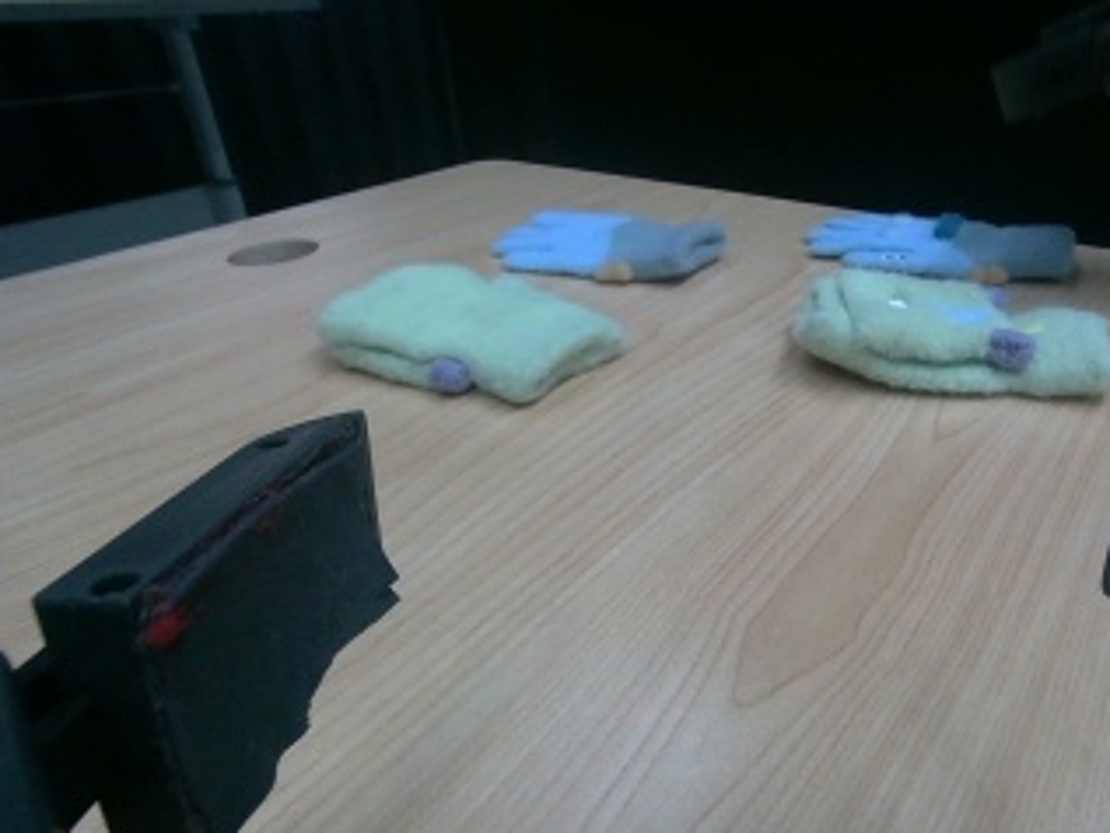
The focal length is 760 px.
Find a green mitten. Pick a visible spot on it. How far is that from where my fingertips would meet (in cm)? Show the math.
Where the fingertips would meet: at (736, 471), depth ≈ 11.4 cm
Green mitten: at (446, 330), depth ≈ 29.0 cm
Forward = object depth − fingertip depth = 29.0 − 11.4 = 17.6 cm
Right of the fingertips ≈ -9.6 cm
Down from the fingertips ≈ -4.2 cm
Total distance = √(forward² + right² + down²) = √(17.6² + (-9.6)² + (-4.2)²) = 20.5 cm
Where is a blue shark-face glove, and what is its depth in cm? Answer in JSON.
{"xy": [604, 246], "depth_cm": 40.1}
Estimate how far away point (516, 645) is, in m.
0.18
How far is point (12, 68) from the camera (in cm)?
128.5
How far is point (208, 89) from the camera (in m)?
1.46
